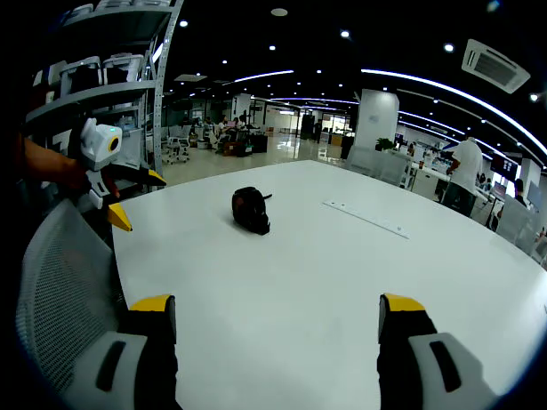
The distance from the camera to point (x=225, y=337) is 192 mm.
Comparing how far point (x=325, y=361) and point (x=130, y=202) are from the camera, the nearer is point (x=325, y=361).
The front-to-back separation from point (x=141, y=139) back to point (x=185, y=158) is 3206 mm.
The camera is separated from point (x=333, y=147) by 5488 mm.
